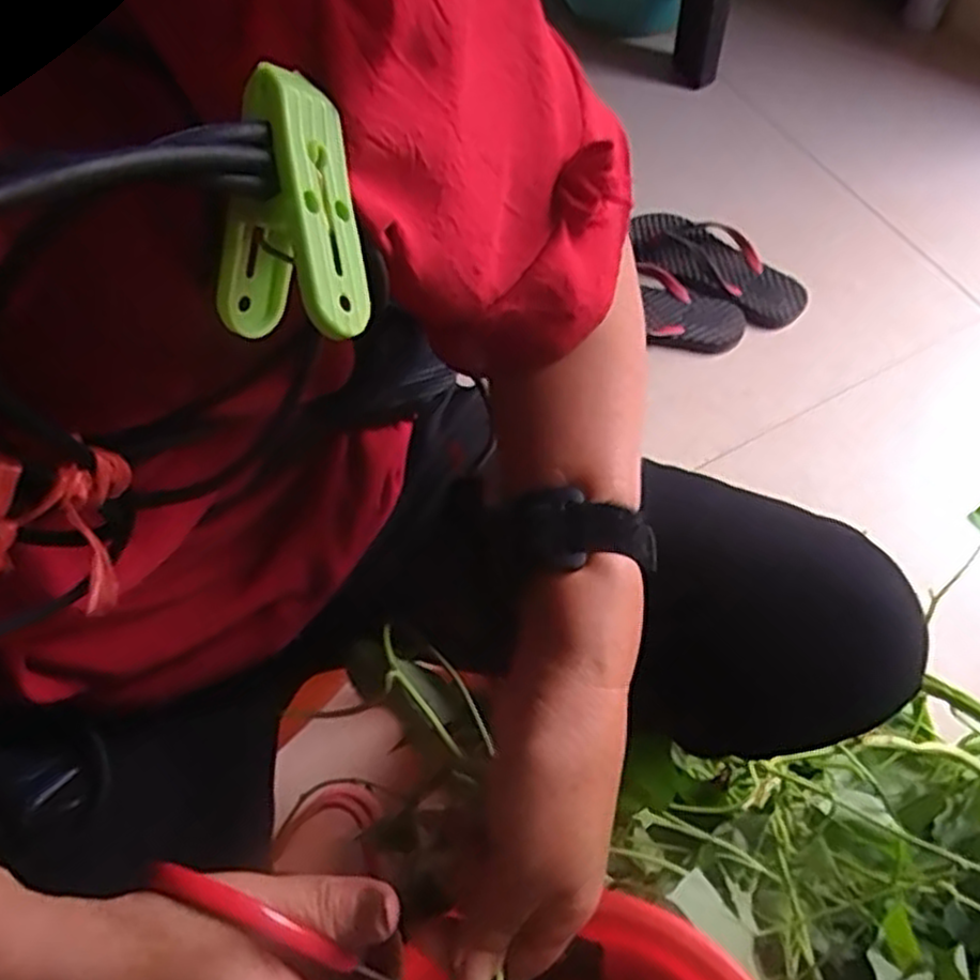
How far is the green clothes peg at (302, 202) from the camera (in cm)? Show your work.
Edge pixels: (263, 61), (261, 339)
Real size ~ 6.2 cm
Size in pixels = sqrt((263 - 261)**2 + (339 - 61)**2) = 278 px
Focal length ~ 790 px
Depth = focal length * real size / size in pixels = 790 * 6.2 / 278 = 17.6 cm
